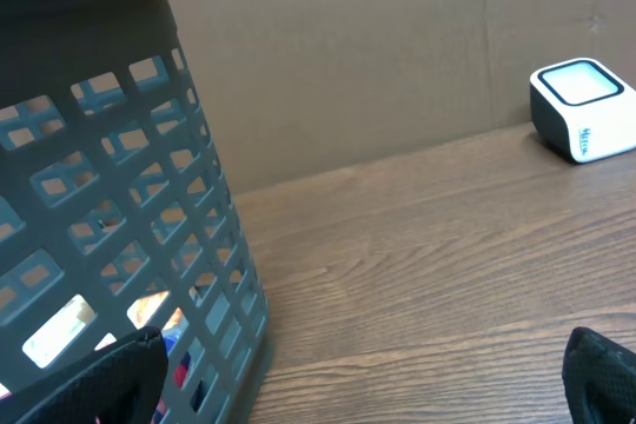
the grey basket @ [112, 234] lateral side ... left
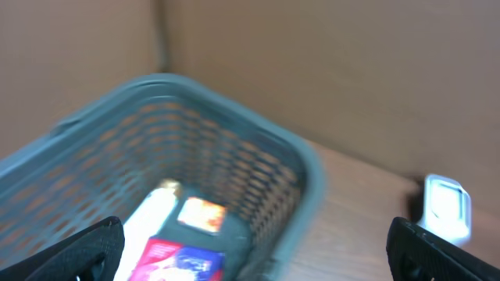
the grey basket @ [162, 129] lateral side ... left
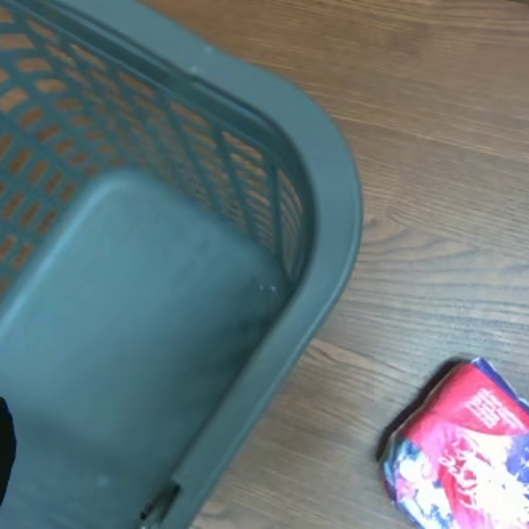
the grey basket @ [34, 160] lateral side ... left
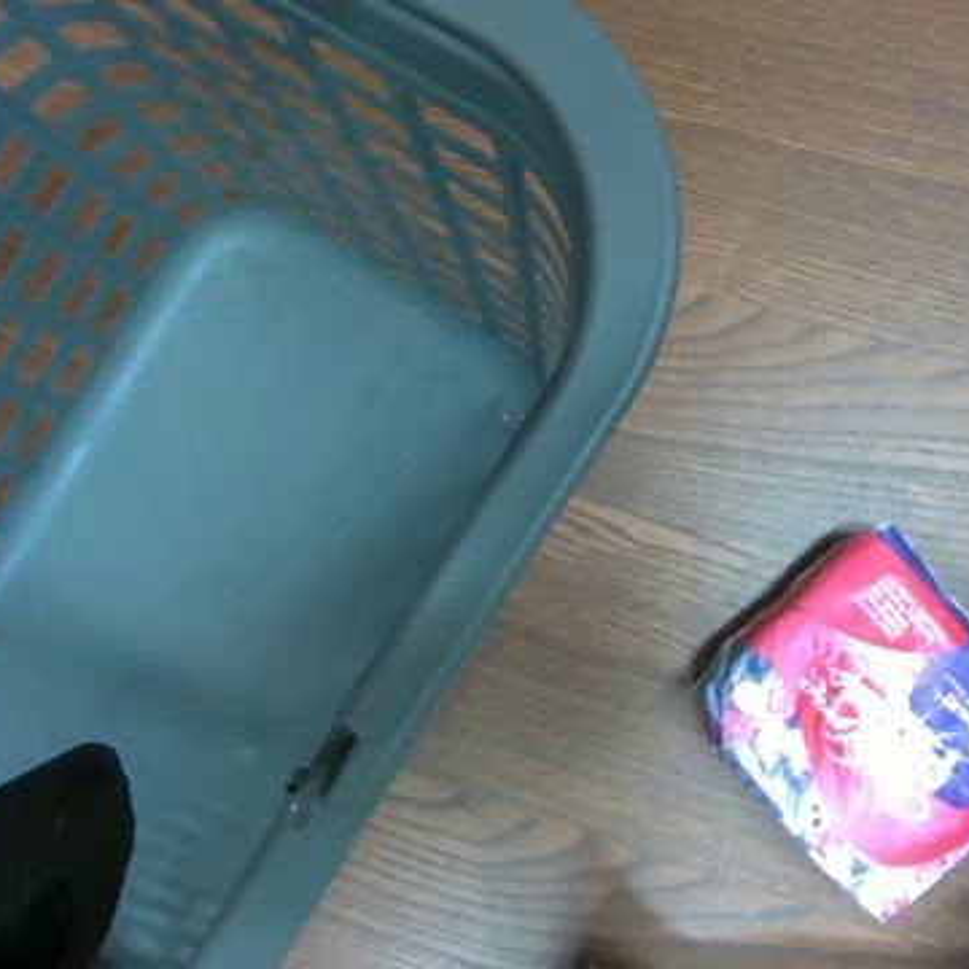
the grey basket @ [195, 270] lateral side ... left
